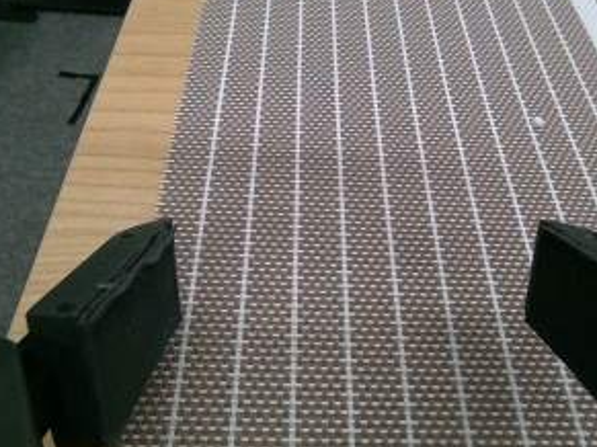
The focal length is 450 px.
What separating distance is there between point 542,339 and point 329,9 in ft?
0.456

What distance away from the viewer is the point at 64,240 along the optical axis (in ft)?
0.388

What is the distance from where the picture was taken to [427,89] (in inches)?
5.90

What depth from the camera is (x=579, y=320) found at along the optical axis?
0.251ft

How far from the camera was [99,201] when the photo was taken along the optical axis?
4.89 inches

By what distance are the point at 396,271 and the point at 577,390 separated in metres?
0.049

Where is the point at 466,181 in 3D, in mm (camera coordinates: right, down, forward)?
(50, -12, 130)

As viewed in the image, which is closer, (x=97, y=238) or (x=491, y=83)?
(x=97, y=238)

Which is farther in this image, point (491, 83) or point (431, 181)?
point (491, 83)

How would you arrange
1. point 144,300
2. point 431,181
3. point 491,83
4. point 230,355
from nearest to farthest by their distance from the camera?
1. point 144,300
2. point 230,355
3. point 431,181
4. point 491,83

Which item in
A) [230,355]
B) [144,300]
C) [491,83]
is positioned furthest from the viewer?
[491,83]

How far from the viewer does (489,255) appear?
11.8 cm

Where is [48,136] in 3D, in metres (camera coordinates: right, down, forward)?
(-0.535, -0.187, 0.965)

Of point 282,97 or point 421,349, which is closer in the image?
point 421,349

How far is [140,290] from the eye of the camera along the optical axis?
0.075m

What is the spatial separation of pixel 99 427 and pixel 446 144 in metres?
0.117

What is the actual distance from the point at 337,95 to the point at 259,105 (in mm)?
26

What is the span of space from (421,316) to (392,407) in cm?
2.3

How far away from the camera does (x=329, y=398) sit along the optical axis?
99mm

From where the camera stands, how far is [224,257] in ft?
0.380

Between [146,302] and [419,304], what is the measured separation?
0.215 ft

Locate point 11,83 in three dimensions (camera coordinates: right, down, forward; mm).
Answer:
(-665, -326, 1045)

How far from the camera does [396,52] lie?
0.159 meters
